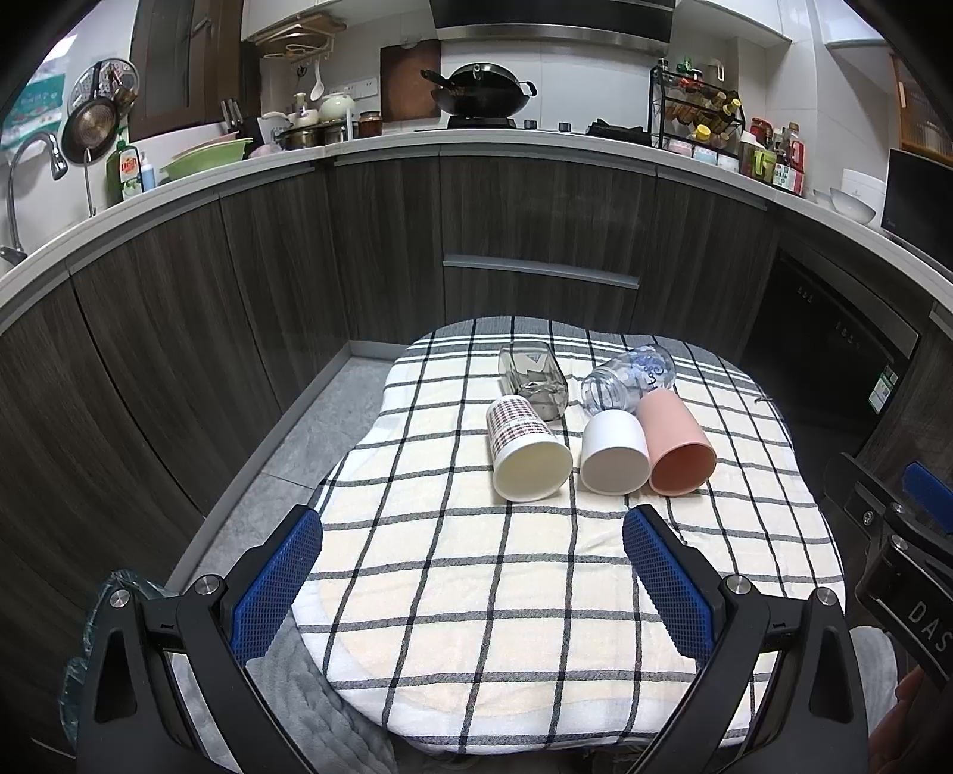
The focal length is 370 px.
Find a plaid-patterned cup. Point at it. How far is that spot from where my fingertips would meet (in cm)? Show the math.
Where the fingertips would meet: pixel (472, 500), depth: about 13.1 cm
Plaid-patterned cup: pixel (530, 463), depth: about 31.0 cm
Ahead = object depth - fingertip depth = 31.0 - 13.1 = 17.9 cm
Right of the fingertips: about 5.0 cm
Down from the fingertips: about 1.5 cm
Distance = sqrt(ahead^2 + right^2 + down^2) = sqrt(17.9^2 + 5.0^2 + 1.5^2) = 18.6 cm
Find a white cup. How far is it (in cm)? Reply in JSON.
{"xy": [613, 466], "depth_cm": 31.5}
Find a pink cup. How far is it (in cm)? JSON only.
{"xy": [683, 461], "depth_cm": 33.3}
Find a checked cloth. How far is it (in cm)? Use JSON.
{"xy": [477, 621], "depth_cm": 24.6}
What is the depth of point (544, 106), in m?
1.08
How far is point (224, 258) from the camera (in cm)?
65.9
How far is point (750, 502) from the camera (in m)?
0.32
